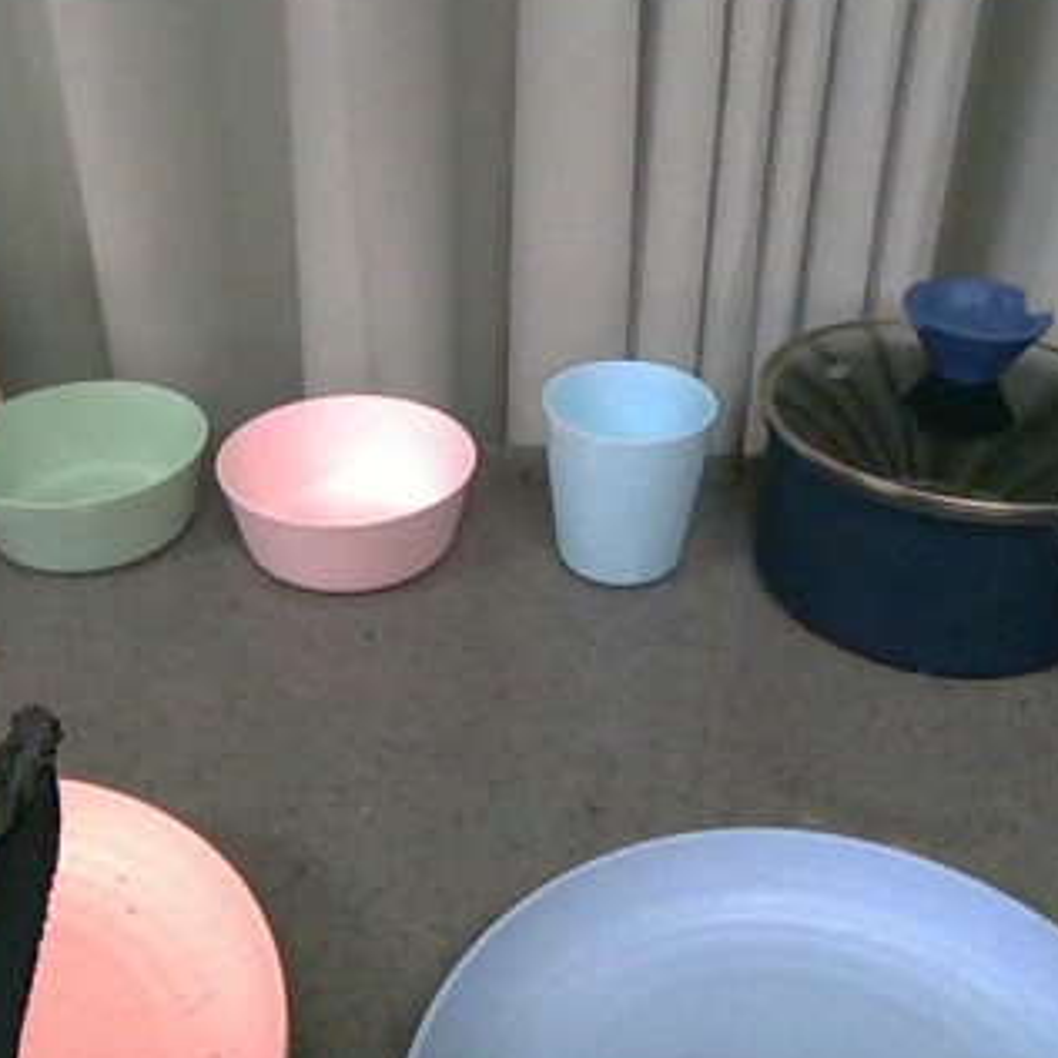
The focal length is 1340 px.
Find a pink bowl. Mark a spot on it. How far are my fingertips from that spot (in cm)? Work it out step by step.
Where the fingertips would meet: at (594, 774), depth: about 10.0 cm
Pink bowl: at (346, 490), depth: about 64.5 cm
Forward = object depth - fingertip depth = 64.5 - 10.0 = 54.5 cm
Right of the fingertips: about -7.7 cm
Down from the fingertips: about -1.5 cm
Distance = sqrt(forward^2 + right^2 + down^2) = sqrt(54.5^2 + (-7.7)^2 + (-1.5)^2) = 55.1 cm
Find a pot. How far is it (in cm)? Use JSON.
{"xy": [959, 497], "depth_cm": 50.6}
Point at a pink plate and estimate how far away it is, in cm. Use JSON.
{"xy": [172, 999], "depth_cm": 38.8}
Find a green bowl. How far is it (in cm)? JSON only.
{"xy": [78, 470], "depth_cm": 65.9}
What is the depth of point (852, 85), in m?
0.597
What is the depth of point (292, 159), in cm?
63.8
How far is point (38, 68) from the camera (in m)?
0.642
